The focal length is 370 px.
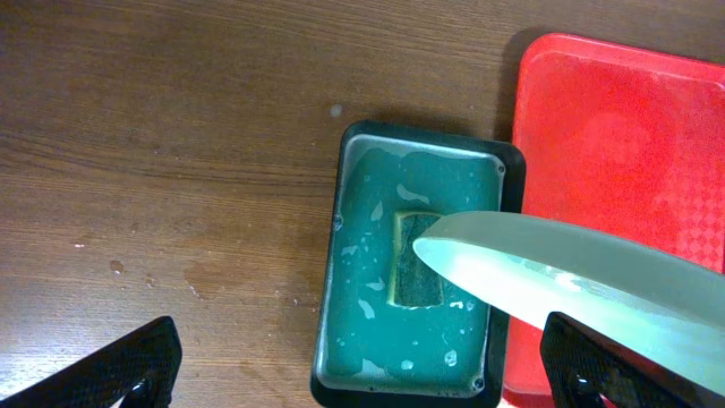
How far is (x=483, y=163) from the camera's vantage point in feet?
1.288

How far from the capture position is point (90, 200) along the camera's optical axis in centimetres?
35.0

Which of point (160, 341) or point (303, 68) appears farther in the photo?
point (303, 68)

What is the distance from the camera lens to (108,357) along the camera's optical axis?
0.071 meters

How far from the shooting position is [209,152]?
1.206 feet

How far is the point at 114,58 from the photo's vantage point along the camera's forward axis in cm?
36.0

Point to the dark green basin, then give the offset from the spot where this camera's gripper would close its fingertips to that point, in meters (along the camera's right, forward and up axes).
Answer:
[342,228], offset (-0.021, 0.281, 0.010)

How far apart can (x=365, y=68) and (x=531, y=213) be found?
0.797 ft

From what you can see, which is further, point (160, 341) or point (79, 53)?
point (79, 53)

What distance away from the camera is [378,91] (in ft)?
1.296

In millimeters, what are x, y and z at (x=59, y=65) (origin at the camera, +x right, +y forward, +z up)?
(-296, 353, 135)

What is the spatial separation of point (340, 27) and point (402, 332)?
1.077ft

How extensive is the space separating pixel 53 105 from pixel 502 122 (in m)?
0.459

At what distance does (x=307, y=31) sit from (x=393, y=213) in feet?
0.700

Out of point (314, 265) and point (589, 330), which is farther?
point (314, 265)

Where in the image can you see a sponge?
[416,278]

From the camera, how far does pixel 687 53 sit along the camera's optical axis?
0.450 metres

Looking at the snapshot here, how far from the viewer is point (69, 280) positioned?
0.344 metres

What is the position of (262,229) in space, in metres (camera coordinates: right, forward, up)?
(-0.103, 0.371, -0.025)
